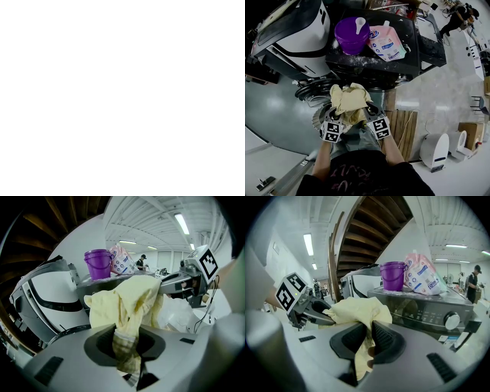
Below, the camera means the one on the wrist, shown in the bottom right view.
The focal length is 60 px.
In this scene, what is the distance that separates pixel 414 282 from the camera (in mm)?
234

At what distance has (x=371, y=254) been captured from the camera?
59.16 inches

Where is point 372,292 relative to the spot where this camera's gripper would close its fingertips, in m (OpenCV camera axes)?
(0.031, -0.057, 0.268)

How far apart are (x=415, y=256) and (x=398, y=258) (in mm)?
1424

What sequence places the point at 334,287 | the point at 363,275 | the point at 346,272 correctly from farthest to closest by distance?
the point at 346,272, the point at 334,287, the point at 363,275

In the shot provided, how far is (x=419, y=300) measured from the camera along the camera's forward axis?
17.5cm

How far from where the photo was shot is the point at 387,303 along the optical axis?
28.8 cm

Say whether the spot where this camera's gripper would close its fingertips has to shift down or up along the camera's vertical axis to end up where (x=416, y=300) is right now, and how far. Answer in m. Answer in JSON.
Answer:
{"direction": "up", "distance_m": 0.025}

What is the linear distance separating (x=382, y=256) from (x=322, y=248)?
2.50 meters

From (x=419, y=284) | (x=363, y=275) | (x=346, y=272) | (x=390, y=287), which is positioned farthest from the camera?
(x=346, y=272)

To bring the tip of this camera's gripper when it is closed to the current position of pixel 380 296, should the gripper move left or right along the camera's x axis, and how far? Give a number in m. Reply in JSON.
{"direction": "right", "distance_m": 0.072}

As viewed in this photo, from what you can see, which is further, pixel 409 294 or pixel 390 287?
pixel 390 287

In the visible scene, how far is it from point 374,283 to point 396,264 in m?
0.40

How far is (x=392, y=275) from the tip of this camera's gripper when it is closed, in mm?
287

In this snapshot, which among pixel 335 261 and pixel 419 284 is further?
pixel 335 261

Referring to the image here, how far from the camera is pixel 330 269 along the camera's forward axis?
127.5 cm

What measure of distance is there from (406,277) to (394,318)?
229 millimetres

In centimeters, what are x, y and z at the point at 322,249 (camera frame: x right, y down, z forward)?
(-200.5, -186.0, 169.8)

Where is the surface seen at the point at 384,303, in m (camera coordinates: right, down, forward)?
(0.083, 0.058, 0.306)

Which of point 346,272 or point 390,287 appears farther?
point 346,272

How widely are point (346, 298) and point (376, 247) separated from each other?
1.49 metres

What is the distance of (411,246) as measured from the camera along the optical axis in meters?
0.98

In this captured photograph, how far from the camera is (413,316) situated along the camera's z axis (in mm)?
193

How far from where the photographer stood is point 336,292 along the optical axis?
1.45 metres

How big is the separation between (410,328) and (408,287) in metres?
0.21

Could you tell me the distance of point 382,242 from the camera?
4.197 feet

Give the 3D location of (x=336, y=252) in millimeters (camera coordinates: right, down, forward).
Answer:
(-724, -916, 1051)
